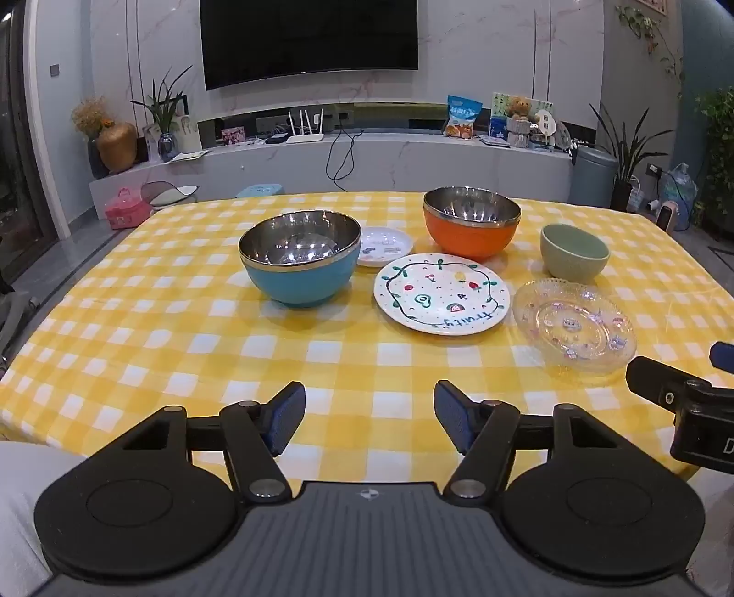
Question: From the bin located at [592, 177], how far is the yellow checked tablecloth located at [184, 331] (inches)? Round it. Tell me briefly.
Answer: Best guess: 70 in.

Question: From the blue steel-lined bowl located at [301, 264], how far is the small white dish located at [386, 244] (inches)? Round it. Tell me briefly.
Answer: Best guess: 7 in.

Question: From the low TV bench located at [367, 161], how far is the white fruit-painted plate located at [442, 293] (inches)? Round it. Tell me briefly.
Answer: Best guess: 57 in.

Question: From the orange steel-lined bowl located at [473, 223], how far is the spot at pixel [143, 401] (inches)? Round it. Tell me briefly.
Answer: Best guess: 15 in.

